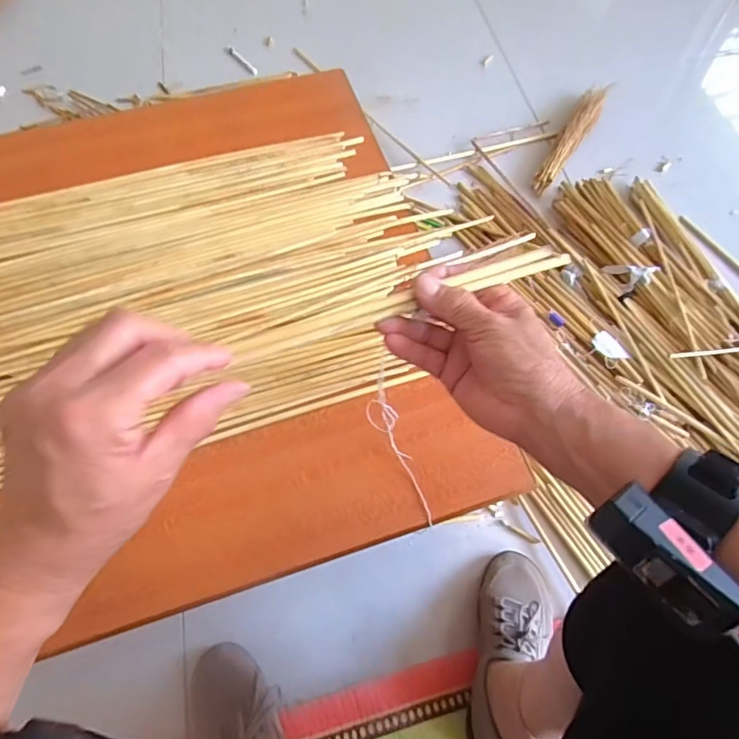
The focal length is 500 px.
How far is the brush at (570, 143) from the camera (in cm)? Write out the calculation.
Edges: (605, 86), (537, 196)
Real span across the line of sight ~ 26.9 cm
Apparent span = sqrt((605 - 537)**2 + (196 - 86)**2) = 129 px
Distance from the camera = focal length * real span / apparent span = 500 * 26.9 / 129 = 104.3 cm
